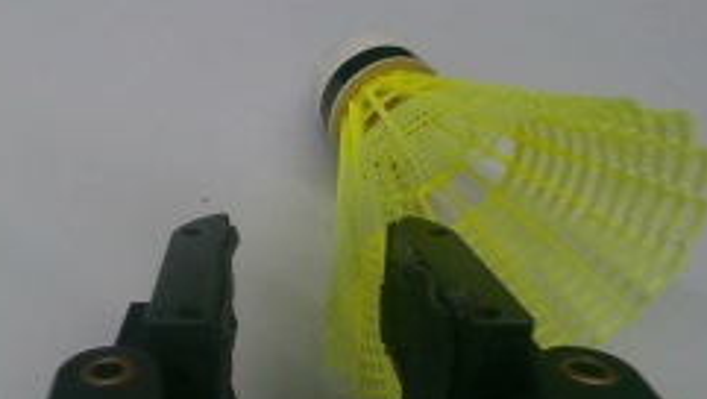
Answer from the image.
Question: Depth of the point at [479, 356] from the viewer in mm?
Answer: I'd estimate 72 millimetres.

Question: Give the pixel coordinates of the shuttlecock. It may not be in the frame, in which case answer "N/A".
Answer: [514, 189]

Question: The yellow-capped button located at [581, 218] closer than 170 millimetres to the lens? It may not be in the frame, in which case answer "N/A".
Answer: N/A

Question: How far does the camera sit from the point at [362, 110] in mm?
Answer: 120 millimetres, roughly.

